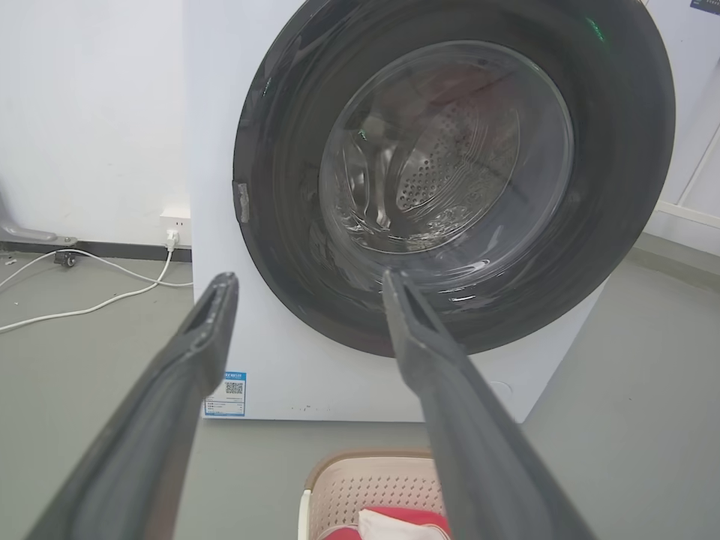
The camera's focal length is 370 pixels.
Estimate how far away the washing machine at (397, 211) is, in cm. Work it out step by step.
Physical size: about 55.6 cm
Edge pixels: (191, 211), (652, 211)
Apparent size = 652 - 191 = 461 px
Distance = focal length * physical size / apparent size = 370 * 55.6 / 461 = 44.6 cm
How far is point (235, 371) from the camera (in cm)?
58.8
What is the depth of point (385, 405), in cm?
65.8
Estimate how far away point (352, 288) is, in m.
0.499
